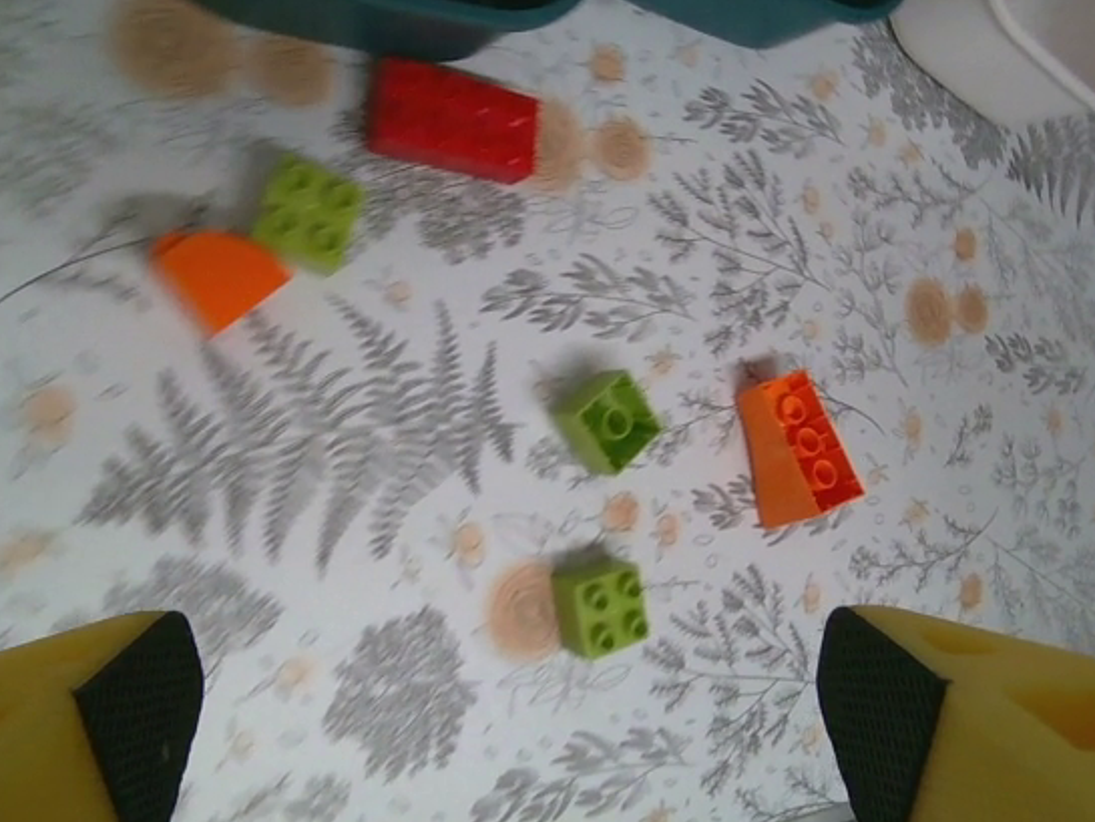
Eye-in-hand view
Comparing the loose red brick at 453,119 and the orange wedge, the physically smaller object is the orange wedge.
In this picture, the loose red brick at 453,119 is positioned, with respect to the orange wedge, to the right.
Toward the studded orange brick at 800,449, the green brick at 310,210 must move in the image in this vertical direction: down.
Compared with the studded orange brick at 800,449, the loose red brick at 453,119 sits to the left in the photo.
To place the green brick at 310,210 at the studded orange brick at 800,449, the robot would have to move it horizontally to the right in the image.
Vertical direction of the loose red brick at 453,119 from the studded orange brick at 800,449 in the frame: up
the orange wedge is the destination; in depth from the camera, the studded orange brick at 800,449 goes closer
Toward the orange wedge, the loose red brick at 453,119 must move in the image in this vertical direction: down.
